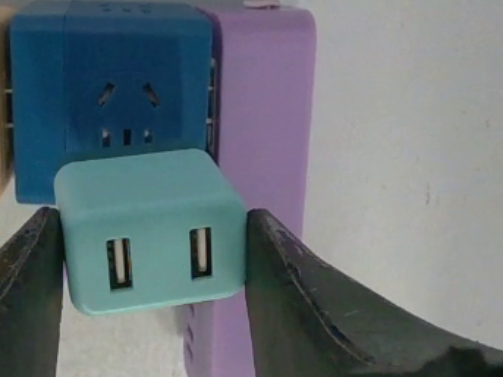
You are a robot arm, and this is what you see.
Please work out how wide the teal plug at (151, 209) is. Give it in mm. 39 millimetres
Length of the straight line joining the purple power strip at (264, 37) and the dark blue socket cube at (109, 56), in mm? 49 millimetres
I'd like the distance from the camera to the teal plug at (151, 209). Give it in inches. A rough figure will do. 5 inches
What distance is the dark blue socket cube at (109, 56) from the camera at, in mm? 184 millimetres
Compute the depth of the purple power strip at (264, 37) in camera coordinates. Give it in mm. 196 millimetres
